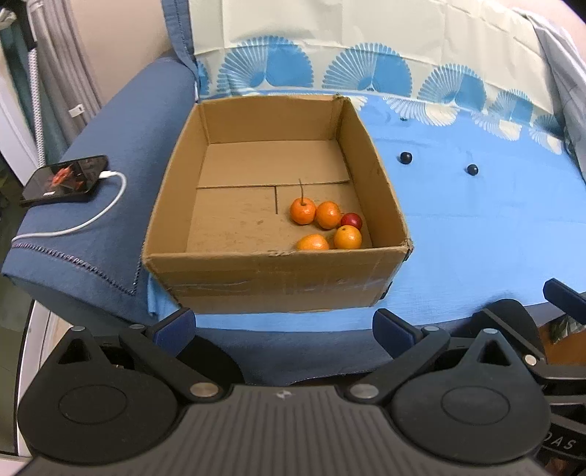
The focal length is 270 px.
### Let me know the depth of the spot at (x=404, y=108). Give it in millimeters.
634 mm

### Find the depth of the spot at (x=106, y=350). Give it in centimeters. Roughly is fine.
8 cm

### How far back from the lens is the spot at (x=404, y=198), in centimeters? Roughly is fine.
47 cm

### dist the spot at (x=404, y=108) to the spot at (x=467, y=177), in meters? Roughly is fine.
0.27 m

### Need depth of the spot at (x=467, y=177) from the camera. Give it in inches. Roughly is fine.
20 in

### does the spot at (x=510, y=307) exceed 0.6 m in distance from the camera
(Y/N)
N

